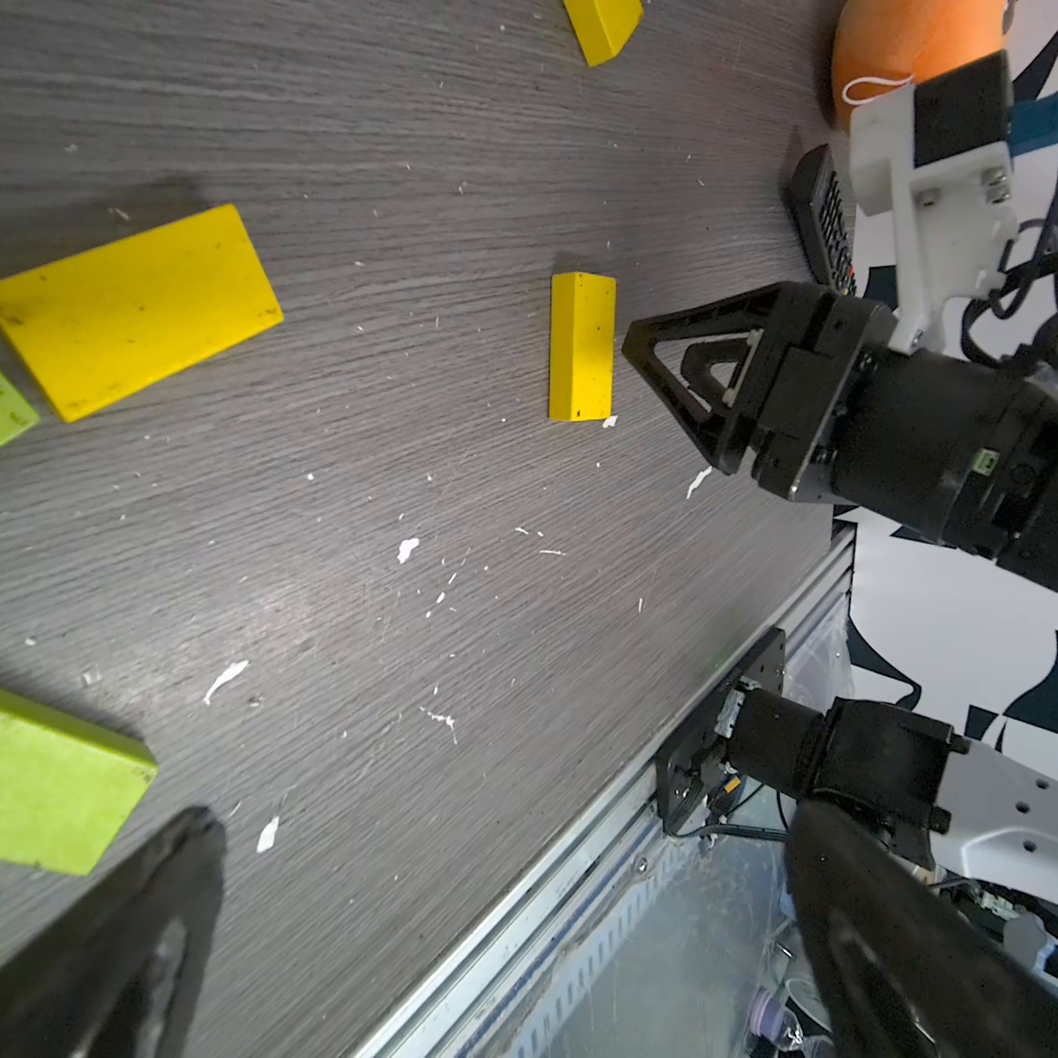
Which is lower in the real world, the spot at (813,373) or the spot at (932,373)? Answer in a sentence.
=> It's the spot at (813,373).
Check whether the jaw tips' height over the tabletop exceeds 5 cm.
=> yes
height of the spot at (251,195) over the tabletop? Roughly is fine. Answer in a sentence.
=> Its height is 0 cm.
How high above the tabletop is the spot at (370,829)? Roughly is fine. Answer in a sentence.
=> Its height is 0 cm.
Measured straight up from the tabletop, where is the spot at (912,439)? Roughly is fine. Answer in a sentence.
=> Its height is 14 cm.
